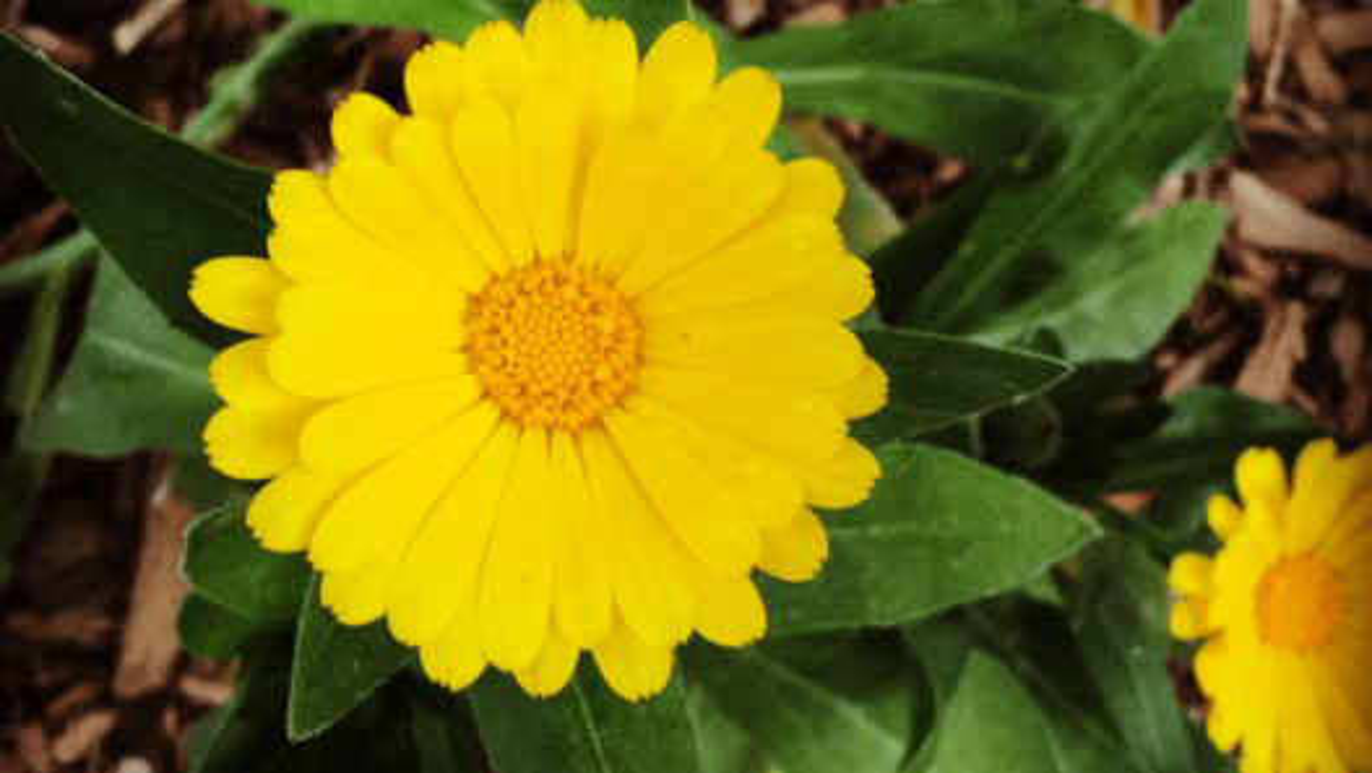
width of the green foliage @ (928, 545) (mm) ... 18
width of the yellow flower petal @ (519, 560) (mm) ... 6
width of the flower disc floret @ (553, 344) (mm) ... 17
